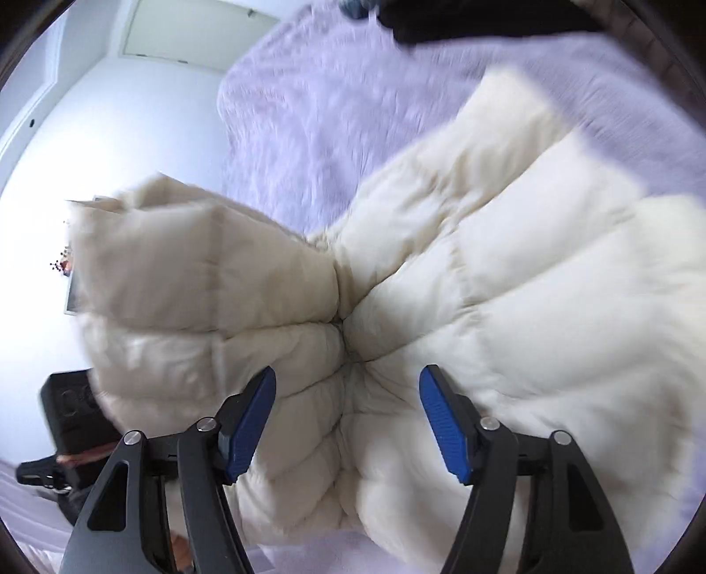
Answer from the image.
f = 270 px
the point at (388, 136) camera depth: 243 millimetres
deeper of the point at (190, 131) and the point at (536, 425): the point at (190, 131)
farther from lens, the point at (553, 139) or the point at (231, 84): the point at (231, 84)
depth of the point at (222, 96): 559 millimetres
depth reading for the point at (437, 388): 101 millimetres
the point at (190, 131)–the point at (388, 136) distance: 1735 millimetres
